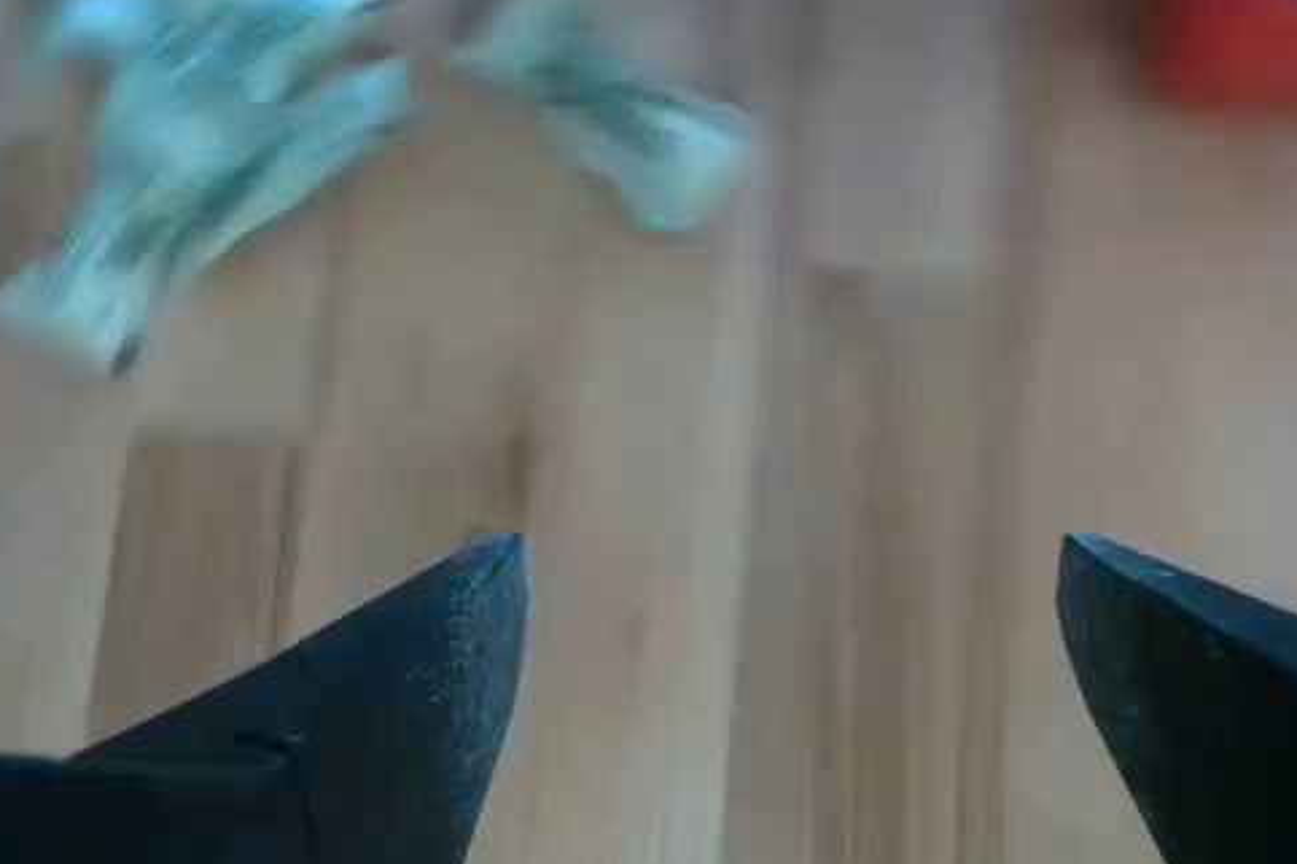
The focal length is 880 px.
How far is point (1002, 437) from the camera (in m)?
0.172
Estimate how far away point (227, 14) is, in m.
0.188
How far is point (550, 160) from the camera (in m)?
0.186
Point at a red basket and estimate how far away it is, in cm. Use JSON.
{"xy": [1266, 47], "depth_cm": 15.6}
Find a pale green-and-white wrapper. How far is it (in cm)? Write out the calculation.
Position in the image: (649, 135)
Edges: (506, 7), (725, 199)
Size in the image = √((725 − 506)² + (199 − 7)²) = 291 px
True size ≈ 6.4 cm
Depth = focal length × true size ÷ size in the image = 880 × 6.4 ÷ 291 = 19.4 cm
